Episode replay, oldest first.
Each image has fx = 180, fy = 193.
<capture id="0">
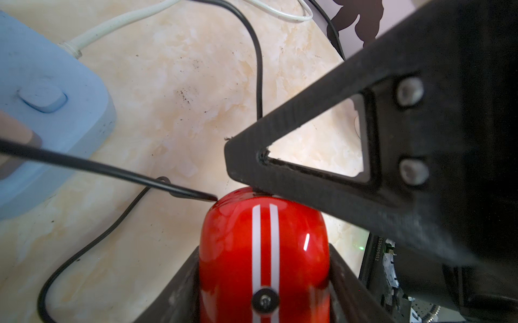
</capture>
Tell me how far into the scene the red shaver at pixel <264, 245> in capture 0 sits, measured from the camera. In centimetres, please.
6.5 centimeters
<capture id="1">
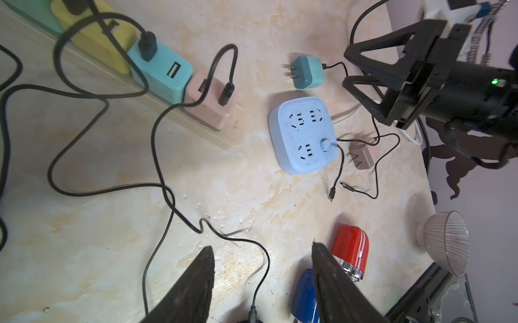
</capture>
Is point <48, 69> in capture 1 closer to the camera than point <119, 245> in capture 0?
no
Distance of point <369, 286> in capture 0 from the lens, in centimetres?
21.7 centimeters
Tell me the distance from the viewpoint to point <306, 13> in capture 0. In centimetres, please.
32.4 centimeters
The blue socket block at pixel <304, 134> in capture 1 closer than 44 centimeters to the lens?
yes
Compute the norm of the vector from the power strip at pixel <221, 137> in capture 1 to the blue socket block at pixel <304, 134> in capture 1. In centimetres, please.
11.6 centimeters
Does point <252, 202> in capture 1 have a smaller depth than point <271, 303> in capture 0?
no
